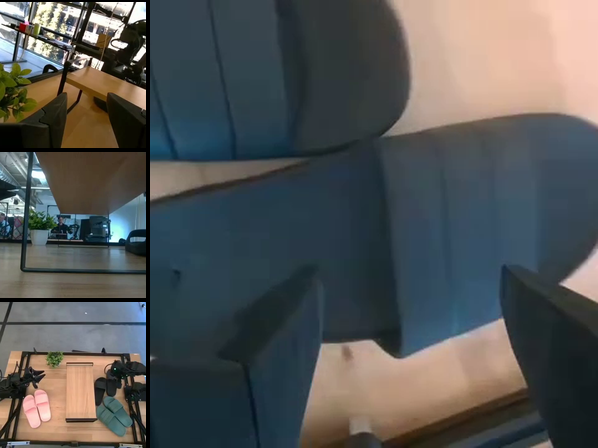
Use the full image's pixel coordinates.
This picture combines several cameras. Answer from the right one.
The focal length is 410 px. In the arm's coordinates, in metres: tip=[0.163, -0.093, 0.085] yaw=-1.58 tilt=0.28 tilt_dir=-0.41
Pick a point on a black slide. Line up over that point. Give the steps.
Black slide: pixel (382, 236)
Where the gripper would land: (375, 249)
Gap right in the picture ~ 0.003 m
Gap up in the picture ~ 0.005 m
Picture right, in the arm's axes = (cos(yaw), sin(yaw)) = (cos(-1.58), sin(-1.58)) = (-0.009, -1.000)
Picture up, in the arm's axes = (-sin(yaw), cos(yaw)) = (1.000, -0.009)
Move = gap right * picture right + gap up * picture up = 0.003 * (-0.009, -1.000) + 0.005 * (1.000, -0.009) = (0.005, -0.003) m
New position = tip + move = (0.163, -0.093) + (0.005, -0.003) = (0.168, -0.096) m
Distance to move = sqrt(0.005**2 + (-0.003)**2) = 0.006 m
Lined up to begin with (within 0.02 m)? 0.006 < 0.02, so yes
